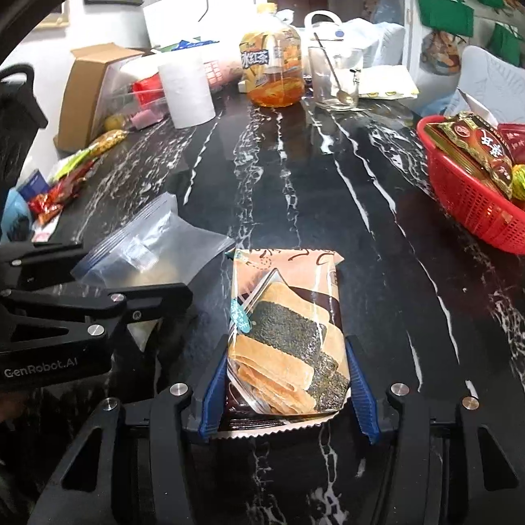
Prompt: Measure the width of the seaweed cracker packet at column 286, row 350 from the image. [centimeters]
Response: 4.9 cm

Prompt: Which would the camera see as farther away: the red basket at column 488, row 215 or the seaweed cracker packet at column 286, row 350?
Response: The red basket

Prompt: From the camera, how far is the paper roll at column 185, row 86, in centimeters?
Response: 27.5 cm

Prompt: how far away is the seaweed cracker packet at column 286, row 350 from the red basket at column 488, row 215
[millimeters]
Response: 154 mm

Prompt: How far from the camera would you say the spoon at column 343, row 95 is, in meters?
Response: 0.298 m

